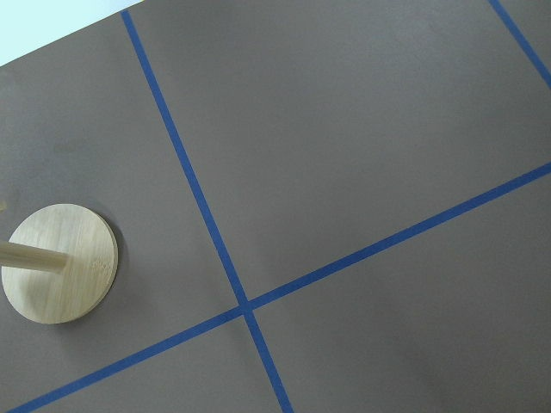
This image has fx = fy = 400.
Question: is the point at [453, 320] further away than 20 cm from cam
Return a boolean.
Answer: true

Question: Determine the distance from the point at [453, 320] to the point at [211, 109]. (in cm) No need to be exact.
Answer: 34

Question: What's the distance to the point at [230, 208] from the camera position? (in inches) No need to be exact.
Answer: 17

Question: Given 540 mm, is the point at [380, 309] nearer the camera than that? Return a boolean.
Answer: true

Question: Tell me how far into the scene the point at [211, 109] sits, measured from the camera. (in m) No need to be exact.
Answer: 0.46

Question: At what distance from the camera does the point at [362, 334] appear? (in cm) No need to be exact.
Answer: 39

